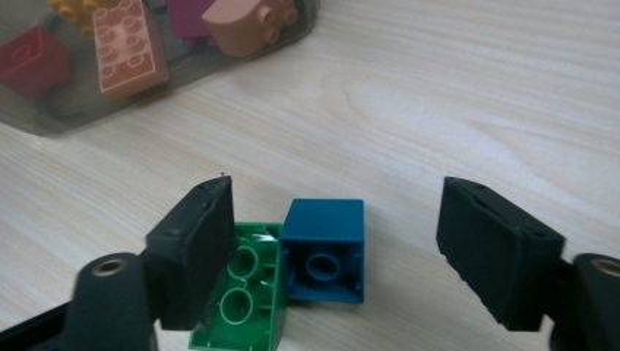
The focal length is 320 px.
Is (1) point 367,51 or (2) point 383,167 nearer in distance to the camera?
(2) point 383,167

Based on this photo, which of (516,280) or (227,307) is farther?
(227,307)

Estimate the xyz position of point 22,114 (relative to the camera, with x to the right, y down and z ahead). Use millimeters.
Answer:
(-155, -33, 170)

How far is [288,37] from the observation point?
0.629 feet

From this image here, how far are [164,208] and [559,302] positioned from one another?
0.536ft

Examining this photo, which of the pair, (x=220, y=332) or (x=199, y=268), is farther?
(x=220, y=332)

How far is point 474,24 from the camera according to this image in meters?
0.181

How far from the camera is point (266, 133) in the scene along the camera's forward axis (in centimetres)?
17.4

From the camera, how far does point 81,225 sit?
0.559ft

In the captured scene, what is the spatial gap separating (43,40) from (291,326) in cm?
16.9

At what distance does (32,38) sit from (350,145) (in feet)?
0.499

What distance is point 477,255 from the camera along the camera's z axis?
7.9cm

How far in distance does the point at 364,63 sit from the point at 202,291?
153 millimetres

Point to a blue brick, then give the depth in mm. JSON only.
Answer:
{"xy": [323, 249], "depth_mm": 122}

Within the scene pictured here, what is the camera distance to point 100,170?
0.599ft

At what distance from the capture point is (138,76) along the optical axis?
17.5cm

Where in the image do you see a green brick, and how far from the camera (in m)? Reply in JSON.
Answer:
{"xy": [242, 300], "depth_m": 0.125}

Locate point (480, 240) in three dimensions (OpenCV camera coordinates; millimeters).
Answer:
(42, 16, 77)

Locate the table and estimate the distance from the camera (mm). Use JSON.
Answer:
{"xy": [468, 95], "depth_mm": 164}

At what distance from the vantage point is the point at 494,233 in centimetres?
7.2
